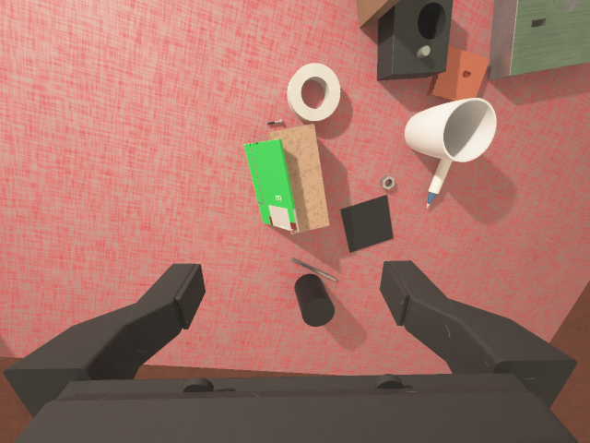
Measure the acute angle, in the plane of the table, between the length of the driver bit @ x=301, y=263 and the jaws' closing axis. 32 degrees.
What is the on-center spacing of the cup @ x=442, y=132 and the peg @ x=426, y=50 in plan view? 8.7cm.
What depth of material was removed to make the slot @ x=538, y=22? 0.9cm.
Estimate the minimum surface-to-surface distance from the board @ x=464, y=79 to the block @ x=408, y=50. 0.8cm.
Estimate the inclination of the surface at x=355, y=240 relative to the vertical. 90 degrees.
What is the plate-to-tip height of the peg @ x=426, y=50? 1.0cm.
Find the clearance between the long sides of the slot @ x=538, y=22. 0.7cm.
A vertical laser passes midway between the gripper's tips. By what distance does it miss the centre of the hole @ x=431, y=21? 23.9cm.
